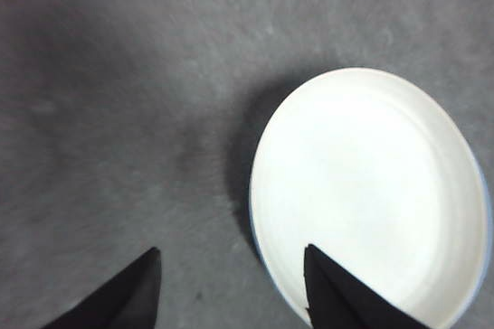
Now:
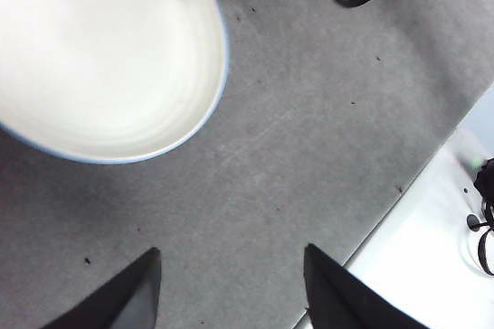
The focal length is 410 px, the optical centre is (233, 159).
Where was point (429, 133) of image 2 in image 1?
out of view
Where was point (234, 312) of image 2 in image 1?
out of view
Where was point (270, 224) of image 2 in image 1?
out of view
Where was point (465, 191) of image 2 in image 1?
out of view
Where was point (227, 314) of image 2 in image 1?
out of view
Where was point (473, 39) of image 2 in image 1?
out of view
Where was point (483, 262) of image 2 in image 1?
out of view
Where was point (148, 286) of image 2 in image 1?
on the gripper
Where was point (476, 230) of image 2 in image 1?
out of view
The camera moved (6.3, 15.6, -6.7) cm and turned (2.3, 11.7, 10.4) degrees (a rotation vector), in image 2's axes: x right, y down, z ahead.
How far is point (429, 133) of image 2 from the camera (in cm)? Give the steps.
In image 1: out of view, so can't triangulate
Estimated depth ≈ 49.0 cm
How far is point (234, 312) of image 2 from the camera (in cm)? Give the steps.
In image 1: out of view, so can't triangulate
Estimated depth ≈ 33.5 cm
